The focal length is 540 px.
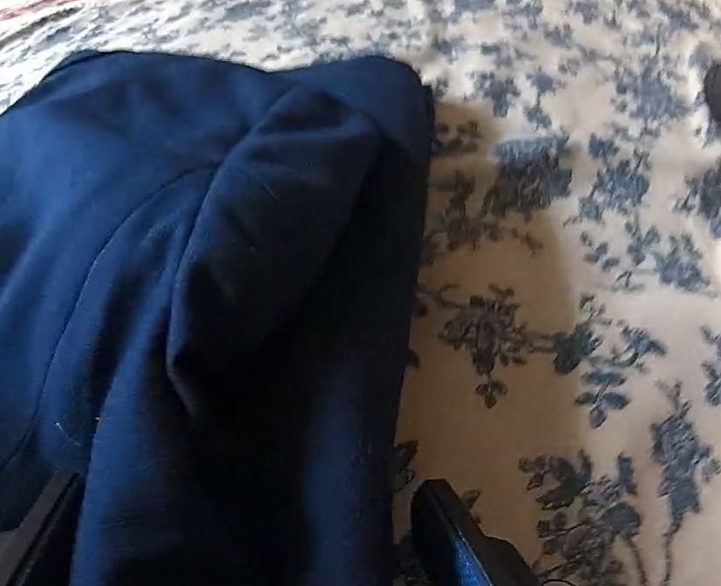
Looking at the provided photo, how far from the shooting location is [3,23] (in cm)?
59.9

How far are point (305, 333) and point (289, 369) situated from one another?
1.2 centimetres

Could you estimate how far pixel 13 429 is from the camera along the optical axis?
0.112 m

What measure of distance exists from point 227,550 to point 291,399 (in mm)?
39

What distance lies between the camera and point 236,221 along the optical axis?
132mm

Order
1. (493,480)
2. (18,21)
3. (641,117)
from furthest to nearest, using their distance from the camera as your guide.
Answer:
(18,21), (641,117), (493,480)

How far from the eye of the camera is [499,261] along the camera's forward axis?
8.75 inches

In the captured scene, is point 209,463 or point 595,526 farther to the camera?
point 595,526

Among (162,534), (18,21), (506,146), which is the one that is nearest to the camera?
(162,534)

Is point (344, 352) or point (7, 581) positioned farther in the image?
point (344, 352)

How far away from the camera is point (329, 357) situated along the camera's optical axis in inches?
5.15

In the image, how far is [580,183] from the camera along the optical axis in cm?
26.0

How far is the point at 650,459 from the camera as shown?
5.53 inches

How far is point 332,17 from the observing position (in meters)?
0.455

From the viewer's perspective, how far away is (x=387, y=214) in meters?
0.175

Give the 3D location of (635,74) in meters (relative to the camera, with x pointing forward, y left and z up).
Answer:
(0.366, -0.228, 0.175)

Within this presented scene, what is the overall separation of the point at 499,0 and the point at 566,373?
1.455ft

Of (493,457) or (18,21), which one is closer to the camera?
(493,457)

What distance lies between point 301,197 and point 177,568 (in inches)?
4.00

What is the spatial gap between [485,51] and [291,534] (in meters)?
0.386

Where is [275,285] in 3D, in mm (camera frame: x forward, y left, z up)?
(131, 21, 2)

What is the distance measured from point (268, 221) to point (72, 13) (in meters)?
0.651

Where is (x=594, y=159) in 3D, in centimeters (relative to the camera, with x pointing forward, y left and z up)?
(26.2, -12.7, 7.2)
